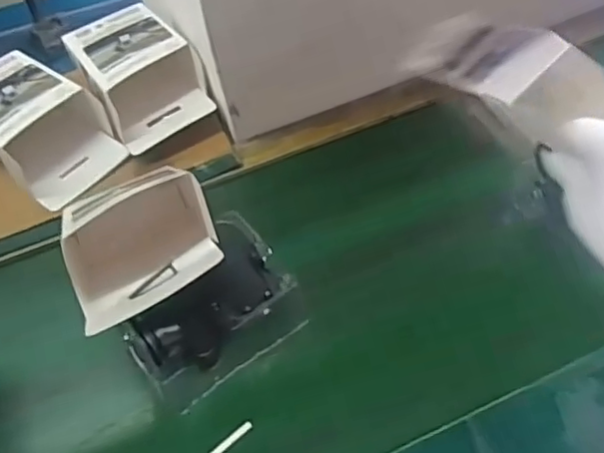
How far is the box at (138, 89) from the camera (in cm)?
89.9
